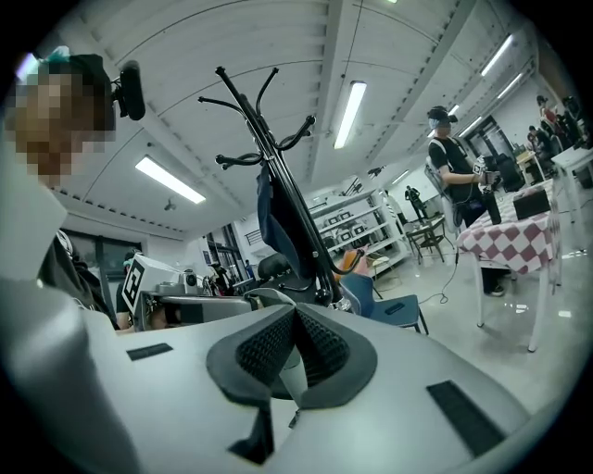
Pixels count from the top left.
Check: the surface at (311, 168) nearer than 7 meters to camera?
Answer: Yep.
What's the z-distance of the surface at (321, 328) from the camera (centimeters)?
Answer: 7.9 centimeters.
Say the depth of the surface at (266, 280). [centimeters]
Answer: 113.8 centimeters.
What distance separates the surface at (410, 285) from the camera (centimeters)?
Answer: 175.4 centimeters.
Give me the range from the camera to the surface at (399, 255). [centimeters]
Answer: 280.4 centimeters.
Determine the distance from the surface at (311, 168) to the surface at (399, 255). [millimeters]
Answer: 2856 millimeters.
